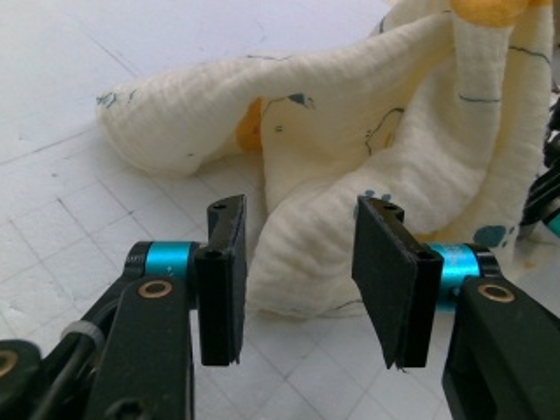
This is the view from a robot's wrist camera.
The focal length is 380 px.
The camera is separated from point (352,224) by 13.7 cm.
Comparing how far point (497,76) and point (221,154) are from the camera, the nearer is point (497,76).
The camera depth at point (478,340) is 6.4 cm.
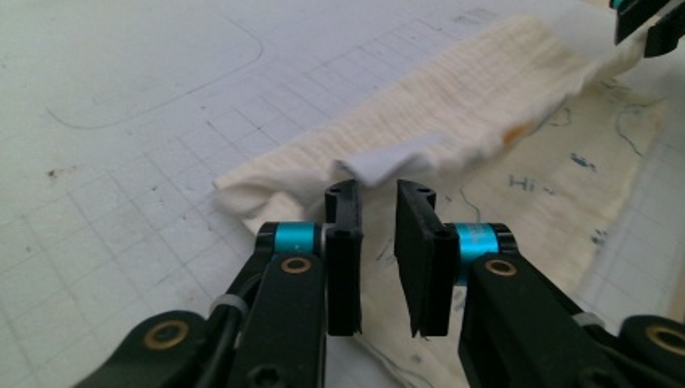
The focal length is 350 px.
The camera is separated from point (328,67) by 25.7 cm.
Comparing how far point (554,149) and point (28,286) are from the camera, the nearer is point (28,286).
The camera depth at point (109,15) is 27.2 cm.
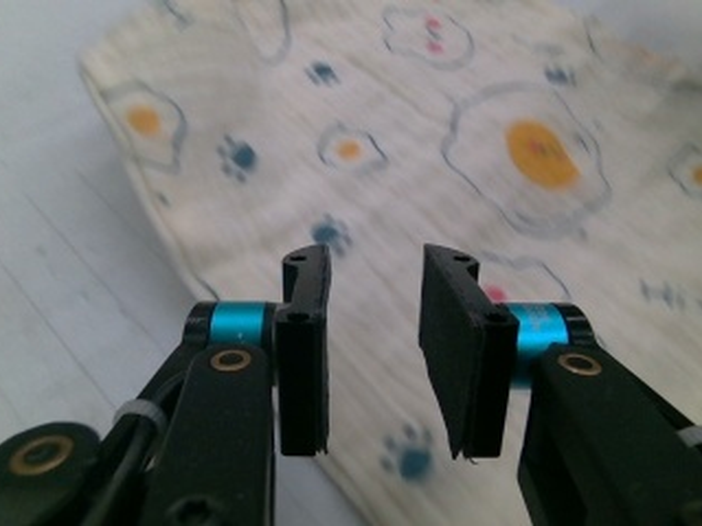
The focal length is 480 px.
The camera is separated from point (510,430) by 13.4 cm.
Comparing how far point (277,342) and point (453,465) are from the camera, the nearer is point (277,342).
The camera depth at point (569,237) is 19.1 cm.
